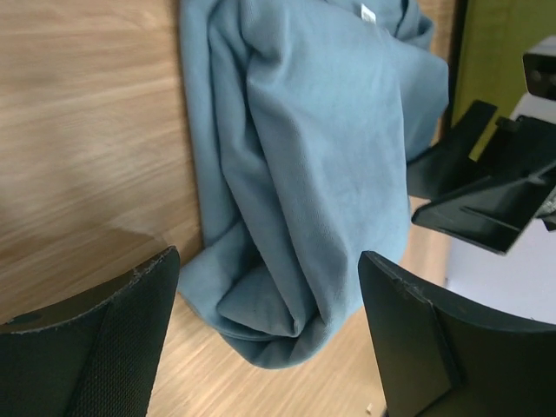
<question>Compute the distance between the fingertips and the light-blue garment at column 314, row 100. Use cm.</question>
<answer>approx. 7.8 centimetres</answer>
